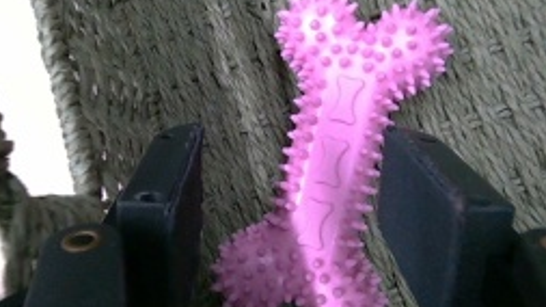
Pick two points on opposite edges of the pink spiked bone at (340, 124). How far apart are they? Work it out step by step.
Real size: about 8.8 cm
Opposite edges: (296, 303), (365, 26)
Apparent size = sqrt((365 - 296)^2 + (303 - 26)^2) = 285 px
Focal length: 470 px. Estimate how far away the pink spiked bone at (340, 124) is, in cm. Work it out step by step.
Depth = focal length * real size / apparent size = 470 * 8.8 / 285 = 14.5 cm
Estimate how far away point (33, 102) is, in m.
0.210
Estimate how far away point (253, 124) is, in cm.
18.3
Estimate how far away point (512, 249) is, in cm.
6.8
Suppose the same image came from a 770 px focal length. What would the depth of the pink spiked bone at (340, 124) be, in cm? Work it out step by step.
Depth = focal length * real size / apparent size = 770 * 8.8 / 285 = 23.8 cm
